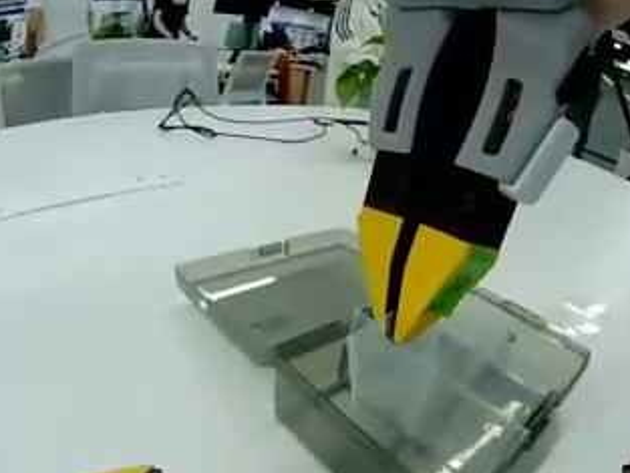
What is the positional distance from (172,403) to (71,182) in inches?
16.54

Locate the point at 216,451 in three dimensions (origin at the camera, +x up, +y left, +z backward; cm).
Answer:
(-10.4, 5.3, -18.7)

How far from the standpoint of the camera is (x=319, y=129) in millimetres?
968

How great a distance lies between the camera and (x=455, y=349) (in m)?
0.283

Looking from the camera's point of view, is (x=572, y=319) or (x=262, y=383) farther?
(x=572, y=319)

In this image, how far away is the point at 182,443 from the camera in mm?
188

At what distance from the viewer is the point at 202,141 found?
0.745 m

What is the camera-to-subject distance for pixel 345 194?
571 mm

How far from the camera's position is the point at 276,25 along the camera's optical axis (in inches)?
198.11

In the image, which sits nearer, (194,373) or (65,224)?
(194,373)

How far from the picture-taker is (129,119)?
2.935 ft

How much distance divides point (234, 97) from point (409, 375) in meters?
2.946

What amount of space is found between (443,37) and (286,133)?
774mm

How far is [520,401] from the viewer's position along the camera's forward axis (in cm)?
23.6

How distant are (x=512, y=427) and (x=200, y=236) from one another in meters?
0.324

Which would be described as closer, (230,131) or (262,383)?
(262,383)

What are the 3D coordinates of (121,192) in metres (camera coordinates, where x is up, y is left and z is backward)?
(0.059, 0.241, -0.486)
